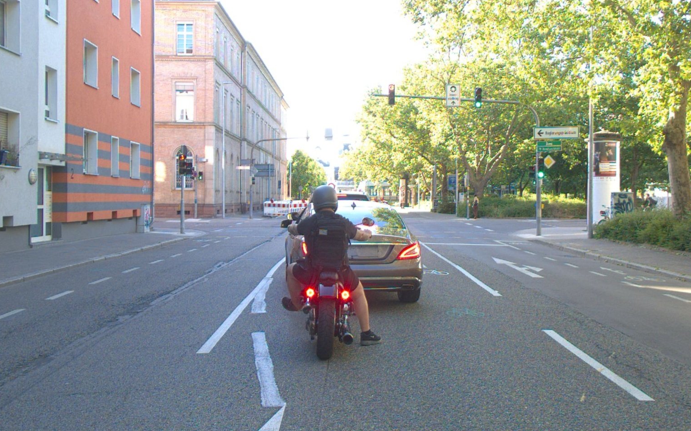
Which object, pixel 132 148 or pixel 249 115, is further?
pixel 249 115

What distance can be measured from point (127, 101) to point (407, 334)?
22293 mm

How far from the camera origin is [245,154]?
6066 cm

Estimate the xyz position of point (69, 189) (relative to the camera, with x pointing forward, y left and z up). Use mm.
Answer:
(22158, 8276, 739)

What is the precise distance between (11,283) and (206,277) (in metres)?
3.46

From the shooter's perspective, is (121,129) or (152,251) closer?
(152,251)

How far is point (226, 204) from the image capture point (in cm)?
5307

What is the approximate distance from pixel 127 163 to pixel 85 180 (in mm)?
4345

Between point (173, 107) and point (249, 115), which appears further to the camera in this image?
point (249, 115)

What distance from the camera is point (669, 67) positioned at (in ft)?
66.4

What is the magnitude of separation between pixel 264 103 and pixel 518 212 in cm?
3213

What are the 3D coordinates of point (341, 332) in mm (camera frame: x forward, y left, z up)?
(7442, 42, -1130)

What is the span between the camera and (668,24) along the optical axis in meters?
17.9

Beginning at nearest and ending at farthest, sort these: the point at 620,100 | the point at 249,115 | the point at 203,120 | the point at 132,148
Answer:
the point at 132,148, the point at 203,120, the point at 620,100, the point at 249,115

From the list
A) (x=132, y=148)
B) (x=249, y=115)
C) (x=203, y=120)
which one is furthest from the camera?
(x=249, y=115)

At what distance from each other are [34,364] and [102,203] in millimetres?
18764

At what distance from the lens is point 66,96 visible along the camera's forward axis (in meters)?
22.0

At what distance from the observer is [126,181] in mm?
27808

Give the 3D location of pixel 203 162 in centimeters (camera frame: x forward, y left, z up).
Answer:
(4832, 936, 334)

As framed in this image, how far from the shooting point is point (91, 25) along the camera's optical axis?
23.8 metres

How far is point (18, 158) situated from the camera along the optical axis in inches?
739

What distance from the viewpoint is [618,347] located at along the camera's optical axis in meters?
7.64

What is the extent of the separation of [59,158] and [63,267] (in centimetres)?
602
